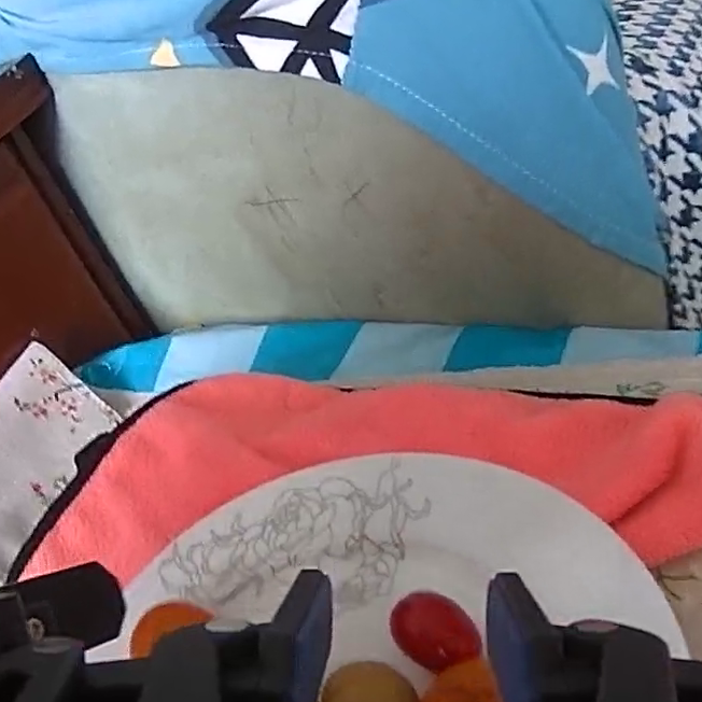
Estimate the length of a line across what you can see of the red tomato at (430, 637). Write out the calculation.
Physical span ≈ 2.0 cm
Opposite edges: (413, 658), (458, 605)
Apparent span = √((458 − 413)² + (658 − 605)²) = 70 px
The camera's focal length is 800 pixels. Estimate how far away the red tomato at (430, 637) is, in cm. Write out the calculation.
Depth = focal length × physical span ÷ apparent span = 800 × 2.0 ÷ 70 = 22.9 cm
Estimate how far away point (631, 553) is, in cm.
21.8
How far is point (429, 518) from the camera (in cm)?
25.7
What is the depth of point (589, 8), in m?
0.266
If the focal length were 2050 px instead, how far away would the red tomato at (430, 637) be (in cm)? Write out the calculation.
Depth = focal length × physical span ÷ apparent span = 2050 × 2.0 ÷ 70 = 58.6 cm
